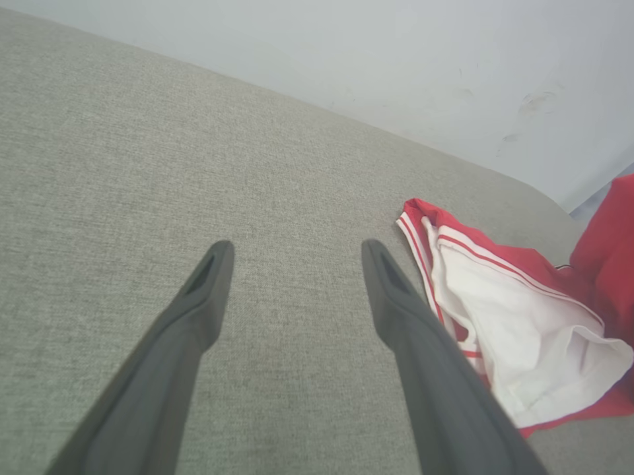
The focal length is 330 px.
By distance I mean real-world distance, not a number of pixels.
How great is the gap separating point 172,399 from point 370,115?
2.326 feet

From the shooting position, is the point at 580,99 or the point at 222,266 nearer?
the point at 222,266

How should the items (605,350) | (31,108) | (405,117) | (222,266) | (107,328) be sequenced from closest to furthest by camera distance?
(222,266), (107,328), (31,108), (605,350), (405,117)

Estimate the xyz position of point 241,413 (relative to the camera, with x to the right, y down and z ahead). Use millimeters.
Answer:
(-34, 79, 147)

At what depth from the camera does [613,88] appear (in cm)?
79.3

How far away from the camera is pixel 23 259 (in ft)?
0.468

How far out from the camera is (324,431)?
0.521 ft

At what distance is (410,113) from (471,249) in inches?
21.09

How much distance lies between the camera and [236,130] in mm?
287

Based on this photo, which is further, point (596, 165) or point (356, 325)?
point (596, 165)

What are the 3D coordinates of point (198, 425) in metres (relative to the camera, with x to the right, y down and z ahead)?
(-0.050, 0.079, 0.137)

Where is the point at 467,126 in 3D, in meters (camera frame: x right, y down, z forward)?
(0.361, -0.269, 0.778)

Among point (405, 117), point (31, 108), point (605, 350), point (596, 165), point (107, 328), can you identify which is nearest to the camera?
point (107, 328)

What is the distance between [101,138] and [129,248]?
9.5 cm

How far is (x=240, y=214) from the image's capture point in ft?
0.711

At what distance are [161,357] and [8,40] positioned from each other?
348 mm

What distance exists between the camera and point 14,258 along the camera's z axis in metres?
0.141

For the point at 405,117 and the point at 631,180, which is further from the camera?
the point at 405,117

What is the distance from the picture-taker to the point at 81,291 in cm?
14.5

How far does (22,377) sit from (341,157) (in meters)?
0.293

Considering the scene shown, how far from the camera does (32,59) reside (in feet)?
0.795

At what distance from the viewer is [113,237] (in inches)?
6.62

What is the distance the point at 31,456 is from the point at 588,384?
31.9cm
